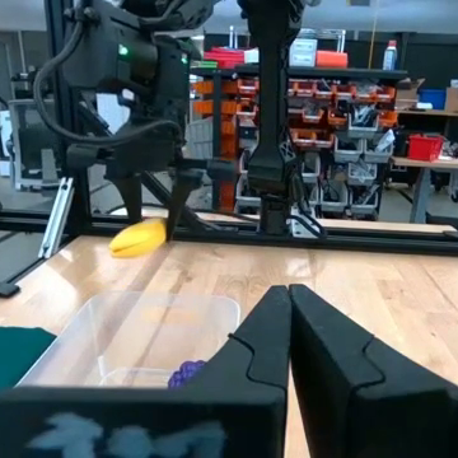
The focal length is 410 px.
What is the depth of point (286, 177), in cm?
68.6
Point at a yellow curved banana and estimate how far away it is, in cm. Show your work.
Location: (140, 237)
Endpoints: (109, 249), (165, 230)
Size in pixels = √((165 - 109)² + (249 - 230)²) = 59 px
Real size ≈ 6.5 cm
Depth = focal length · real size / size in pixels = 410 · 6.5 / 59 = 45.2 cm
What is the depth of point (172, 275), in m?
0.61
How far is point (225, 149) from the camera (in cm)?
268.5
